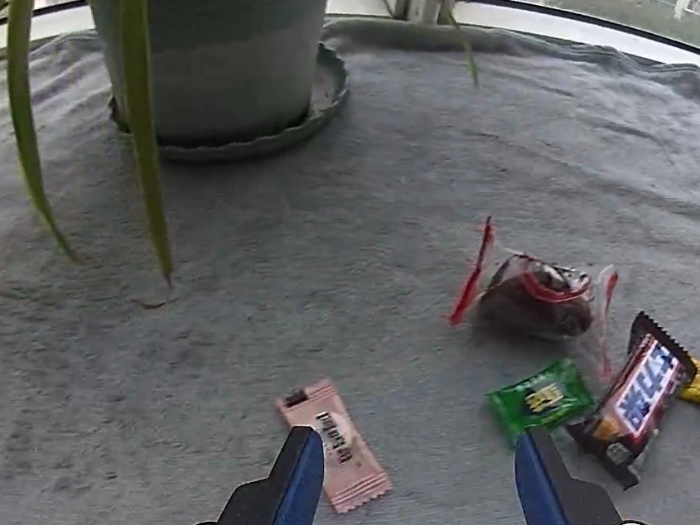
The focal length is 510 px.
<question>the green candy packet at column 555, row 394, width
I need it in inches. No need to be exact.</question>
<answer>about 1 inch</answer>
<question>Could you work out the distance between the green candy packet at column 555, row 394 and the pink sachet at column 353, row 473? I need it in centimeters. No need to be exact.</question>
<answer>about 9 centimeters</answer>
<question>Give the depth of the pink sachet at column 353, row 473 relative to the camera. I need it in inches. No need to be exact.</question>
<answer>about 7 inches</answer>
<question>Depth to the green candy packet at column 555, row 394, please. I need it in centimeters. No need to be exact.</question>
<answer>about 20 centimeters</answer>
